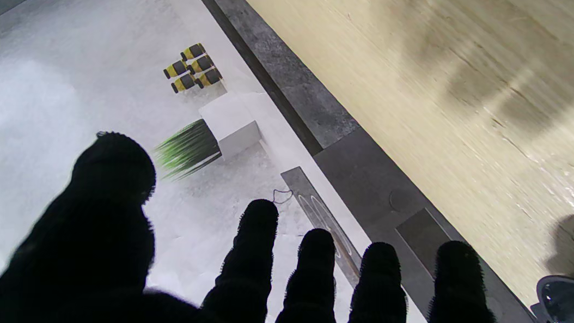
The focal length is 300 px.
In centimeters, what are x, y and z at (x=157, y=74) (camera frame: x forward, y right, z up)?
(62.6, -27.8, 18.6)

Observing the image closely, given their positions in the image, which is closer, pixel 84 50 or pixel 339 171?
pixel 339 171

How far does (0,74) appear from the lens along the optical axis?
0.721 meters

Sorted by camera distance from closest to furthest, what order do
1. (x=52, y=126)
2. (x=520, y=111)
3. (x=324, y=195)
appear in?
(x=520, y=111) < (x=324, y=195) < (x=52, y=126)

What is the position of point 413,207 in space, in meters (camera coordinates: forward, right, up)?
(0.458, 0.191, -0.070)

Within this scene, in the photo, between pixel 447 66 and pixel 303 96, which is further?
pixel 303 96

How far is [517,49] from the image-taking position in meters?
0.123

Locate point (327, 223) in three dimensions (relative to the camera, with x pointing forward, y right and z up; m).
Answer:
(0.459, 0.061, -0.094)

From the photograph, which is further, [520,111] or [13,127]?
[13,127]

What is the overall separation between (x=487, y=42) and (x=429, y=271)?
37.7 cm

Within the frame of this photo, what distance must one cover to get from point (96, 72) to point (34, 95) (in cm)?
17.1

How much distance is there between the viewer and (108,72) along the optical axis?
25.78 inches

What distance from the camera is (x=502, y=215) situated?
0.222 meters

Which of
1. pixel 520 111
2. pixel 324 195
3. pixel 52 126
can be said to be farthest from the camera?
pixel 52 126

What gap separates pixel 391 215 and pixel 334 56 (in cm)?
26.9

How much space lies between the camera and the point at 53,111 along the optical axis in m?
0.646

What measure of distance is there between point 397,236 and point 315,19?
326 mm

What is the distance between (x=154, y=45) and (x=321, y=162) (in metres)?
0.470

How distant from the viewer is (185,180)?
51.4 cm

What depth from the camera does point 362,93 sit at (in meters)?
0.298

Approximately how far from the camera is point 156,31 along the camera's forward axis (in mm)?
668

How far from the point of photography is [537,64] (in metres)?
0.120

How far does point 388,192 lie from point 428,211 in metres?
0.063
